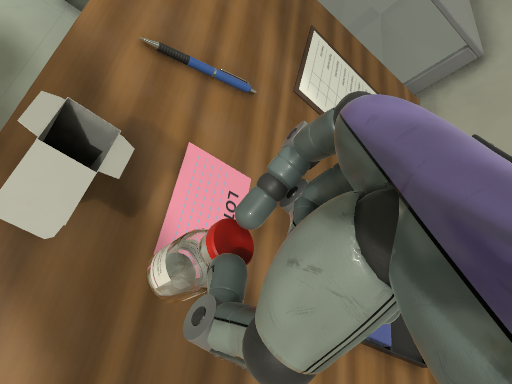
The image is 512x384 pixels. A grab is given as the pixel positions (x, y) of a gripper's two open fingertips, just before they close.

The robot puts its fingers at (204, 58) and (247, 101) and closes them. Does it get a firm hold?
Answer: No

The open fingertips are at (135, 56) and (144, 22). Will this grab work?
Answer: No

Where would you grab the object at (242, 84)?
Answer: [[202, 59], [202, 81]]

